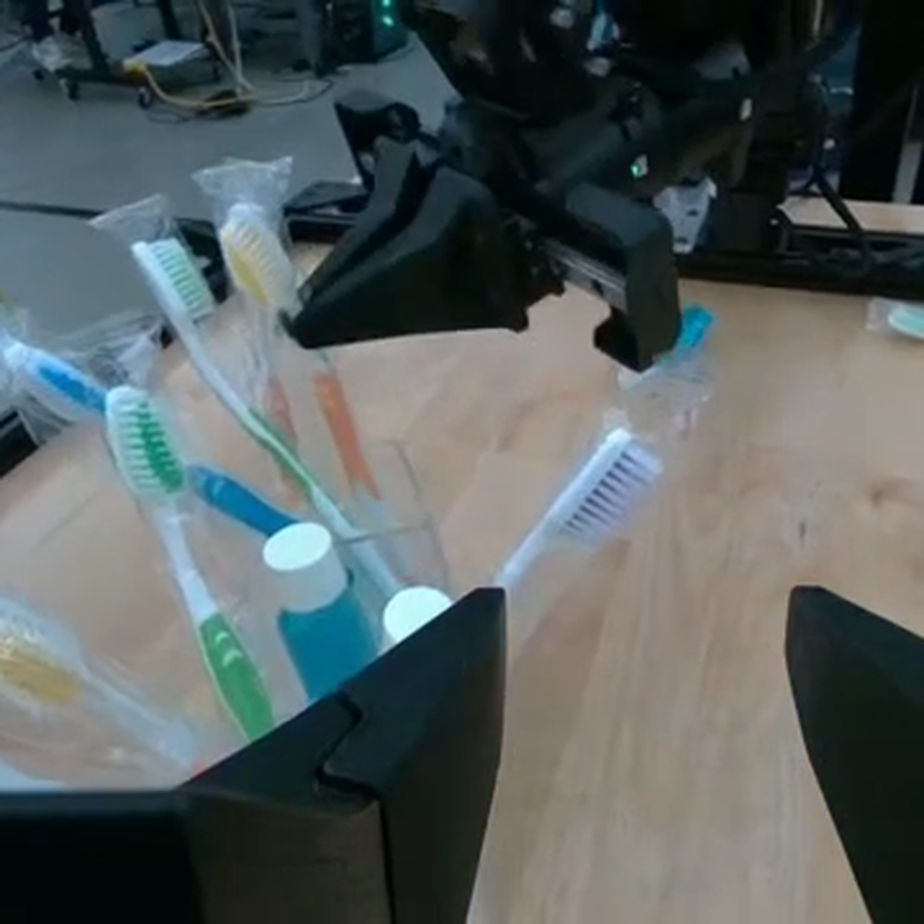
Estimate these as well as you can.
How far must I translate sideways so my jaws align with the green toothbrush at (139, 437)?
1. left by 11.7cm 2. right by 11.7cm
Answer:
1
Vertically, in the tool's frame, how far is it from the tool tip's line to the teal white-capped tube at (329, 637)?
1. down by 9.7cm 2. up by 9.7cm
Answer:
1
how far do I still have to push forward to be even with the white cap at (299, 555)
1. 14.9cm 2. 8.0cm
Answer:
1
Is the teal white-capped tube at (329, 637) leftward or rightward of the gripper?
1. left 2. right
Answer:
1
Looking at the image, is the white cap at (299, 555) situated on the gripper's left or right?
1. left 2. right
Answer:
1
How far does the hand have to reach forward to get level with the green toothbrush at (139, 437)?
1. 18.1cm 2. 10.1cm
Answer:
2
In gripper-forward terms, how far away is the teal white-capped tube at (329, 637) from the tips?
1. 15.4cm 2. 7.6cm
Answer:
1
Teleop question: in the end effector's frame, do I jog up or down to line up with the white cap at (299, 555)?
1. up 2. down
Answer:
2
